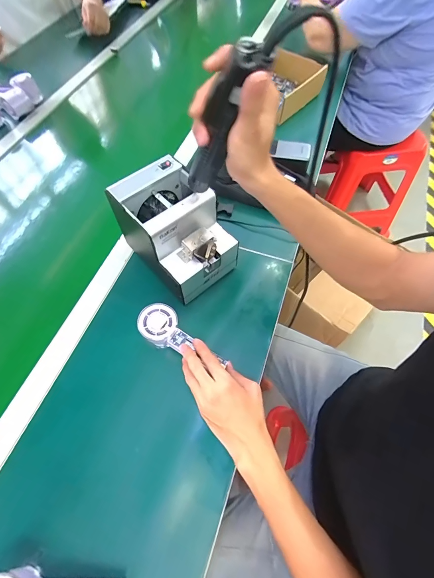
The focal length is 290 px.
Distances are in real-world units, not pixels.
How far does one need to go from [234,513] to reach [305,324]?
56.7 centimetres

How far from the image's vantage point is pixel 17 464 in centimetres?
40.3

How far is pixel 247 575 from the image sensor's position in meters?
0.47

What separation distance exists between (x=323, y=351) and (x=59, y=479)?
532 millimetres

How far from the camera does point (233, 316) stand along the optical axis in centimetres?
52.0

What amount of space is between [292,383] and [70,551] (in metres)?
0.46

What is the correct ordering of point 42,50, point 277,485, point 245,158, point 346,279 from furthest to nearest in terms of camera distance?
point 42,50, point 346,279, point 277,485, point 245,158

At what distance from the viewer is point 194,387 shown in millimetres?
403

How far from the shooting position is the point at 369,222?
4.790 feet

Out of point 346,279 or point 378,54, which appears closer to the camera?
point 346,279

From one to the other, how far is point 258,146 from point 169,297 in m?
0.32

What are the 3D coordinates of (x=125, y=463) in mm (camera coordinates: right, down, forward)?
(-144, 275, 460)

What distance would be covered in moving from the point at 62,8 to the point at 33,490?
1.76 meters

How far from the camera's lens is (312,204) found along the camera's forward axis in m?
0.35

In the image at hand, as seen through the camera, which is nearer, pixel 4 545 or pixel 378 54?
pixel 4 545

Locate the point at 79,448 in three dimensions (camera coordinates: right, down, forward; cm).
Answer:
(-21.0, 24.4, 44.7)

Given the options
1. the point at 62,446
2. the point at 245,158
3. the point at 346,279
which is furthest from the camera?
the point at 62,446

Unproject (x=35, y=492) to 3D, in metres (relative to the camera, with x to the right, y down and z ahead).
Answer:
(-0.243, 0.273, 0.391)

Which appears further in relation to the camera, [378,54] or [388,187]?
[388,187]

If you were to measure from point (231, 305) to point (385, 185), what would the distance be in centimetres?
148.6

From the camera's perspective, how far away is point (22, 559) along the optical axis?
1.161 ft

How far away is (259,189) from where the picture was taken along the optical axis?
33.5 cm

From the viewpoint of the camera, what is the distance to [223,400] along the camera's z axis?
374 mm
